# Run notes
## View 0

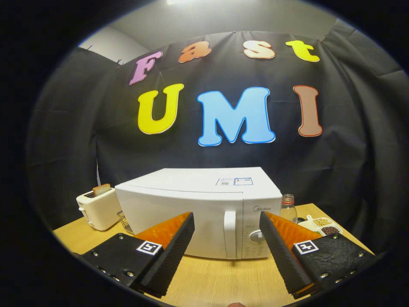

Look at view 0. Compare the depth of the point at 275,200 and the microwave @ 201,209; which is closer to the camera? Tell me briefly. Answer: The point at 275,200 is in front.
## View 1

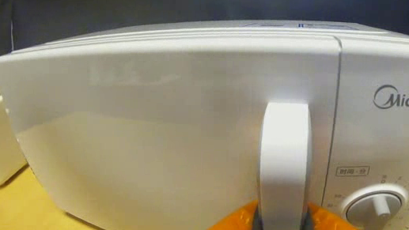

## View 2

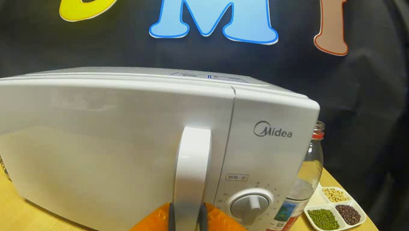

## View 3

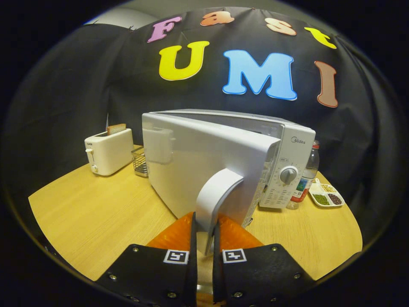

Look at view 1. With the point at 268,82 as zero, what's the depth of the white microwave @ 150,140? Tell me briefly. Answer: 38 mm farther.
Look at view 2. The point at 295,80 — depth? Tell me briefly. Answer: Maybe 487 mm.
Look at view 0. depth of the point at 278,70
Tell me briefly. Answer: 511 mm or so.
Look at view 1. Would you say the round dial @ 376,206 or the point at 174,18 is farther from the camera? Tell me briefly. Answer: the point at 174,18
